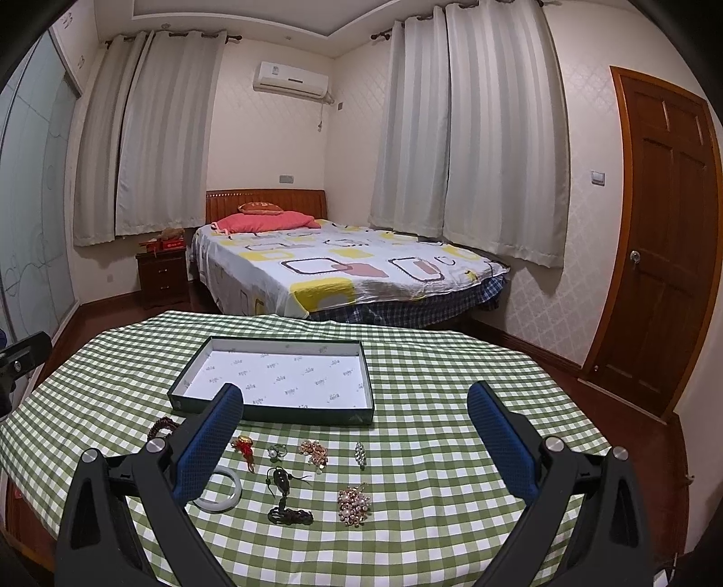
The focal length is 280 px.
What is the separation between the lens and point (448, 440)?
361mm

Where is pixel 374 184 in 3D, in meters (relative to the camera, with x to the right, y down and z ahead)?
(0.188, -1.104, 2.283)

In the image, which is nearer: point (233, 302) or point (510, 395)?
point (510, 395)

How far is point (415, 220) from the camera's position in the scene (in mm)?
2027

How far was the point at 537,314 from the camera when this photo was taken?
149.8cm

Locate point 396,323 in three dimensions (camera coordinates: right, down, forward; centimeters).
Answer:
(17.2, 5.4, 108.5)

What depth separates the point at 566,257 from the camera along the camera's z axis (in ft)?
4.180

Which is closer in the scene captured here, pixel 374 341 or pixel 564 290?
pixel 374 341

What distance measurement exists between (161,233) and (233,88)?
164.3 centimetres

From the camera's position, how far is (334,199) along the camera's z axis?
2952 millimetres

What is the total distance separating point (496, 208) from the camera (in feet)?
4.838

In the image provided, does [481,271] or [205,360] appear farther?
[481,271]

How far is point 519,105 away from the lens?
113.7 cm

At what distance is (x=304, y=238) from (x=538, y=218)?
1490 mm

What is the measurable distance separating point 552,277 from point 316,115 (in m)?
2.910

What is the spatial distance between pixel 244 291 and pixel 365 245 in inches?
30.98

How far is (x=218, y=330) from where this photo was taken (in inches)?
25.33

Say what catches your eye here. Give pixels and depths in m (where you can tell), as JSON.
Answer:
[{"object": "bed", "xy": [343, 267]}, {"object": "wooden door", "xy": [664, 244]}, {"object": "pearl brooch", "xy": [354, 501], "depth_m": 0.261}, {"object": "black pendant", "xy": [280, 481], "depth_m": 0.277}]
